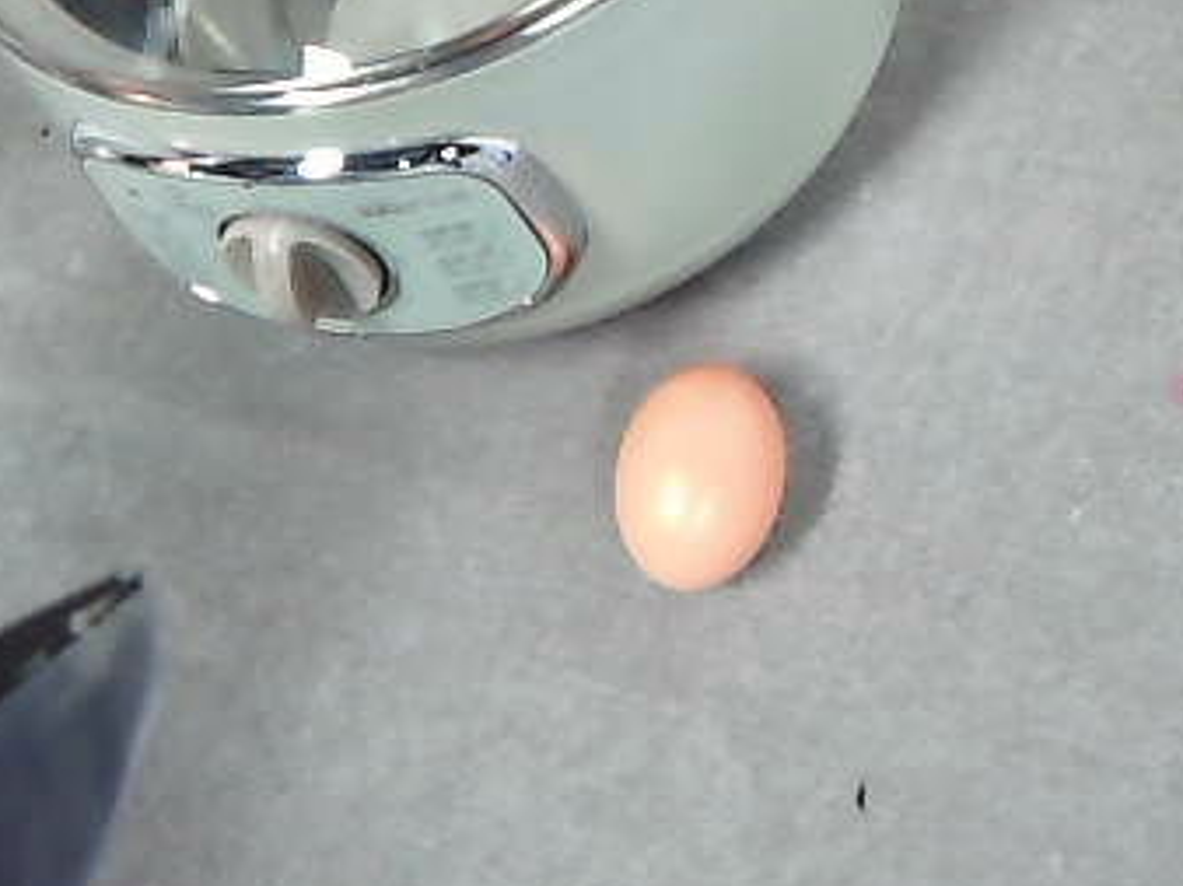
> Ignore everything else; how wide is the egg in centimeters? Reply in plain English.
Side to side, the width of the egg is about 4.4 cm.
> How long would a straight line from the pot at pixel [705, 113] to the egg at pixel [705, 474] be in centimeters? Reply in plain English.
From the pot to the egg it is 8.7 cm.
